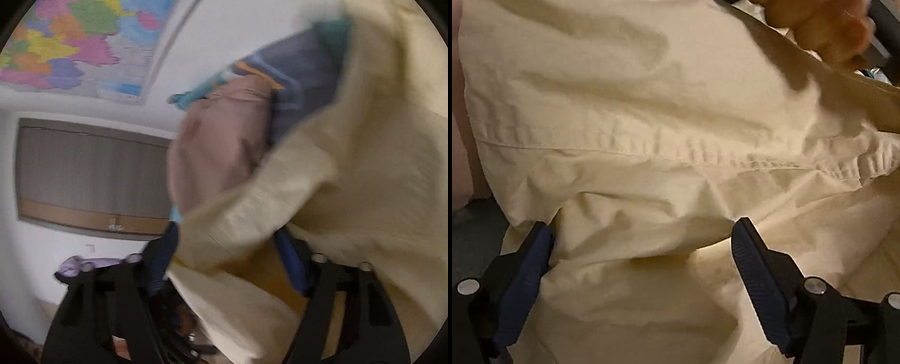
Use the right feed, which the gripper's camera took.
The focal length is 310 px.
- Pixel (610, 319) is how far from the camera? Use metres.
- 0.102 m
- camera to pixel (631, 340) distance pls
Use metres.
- 0.100 m
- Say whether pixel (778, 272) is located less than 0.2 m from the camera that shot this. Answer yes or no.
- yes
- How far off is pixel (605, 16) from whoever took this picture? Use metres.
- 0.102 m
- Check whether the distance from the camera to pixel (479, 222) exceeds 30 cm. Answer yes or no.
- no
